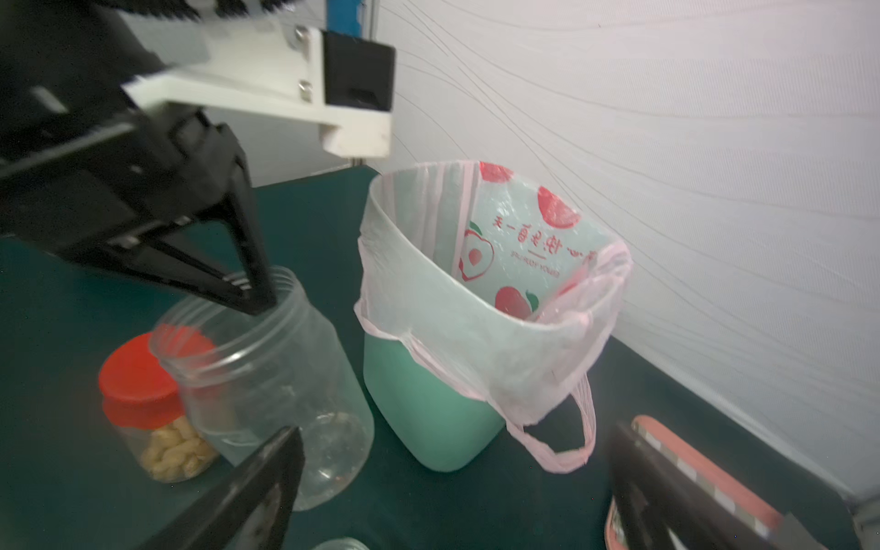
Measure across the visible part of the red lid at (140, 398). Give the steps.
Physical span ≈ 6.4 cm
Edge pixels: (115, 351), (156, 428)
Span in the image = √((156 - 115)² + (428 - 351)²) = 87 px
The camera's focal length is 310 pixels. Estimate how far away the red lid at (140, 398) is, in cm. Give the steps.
Distance from the camera = focal length · physical span / span in the image = 310 · 6.4 / 87 = 22.8 cm
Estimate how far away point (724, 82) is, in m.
0.42
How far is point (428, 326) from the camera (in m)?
0.22
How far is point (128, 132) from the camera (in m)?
0.10
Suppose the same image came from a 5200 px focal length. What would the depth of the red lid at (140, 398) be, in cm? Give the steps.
Distance from the camera = focal length · physical span / span in the image = 5200 · 6.4 / 87 = 382.5 cm
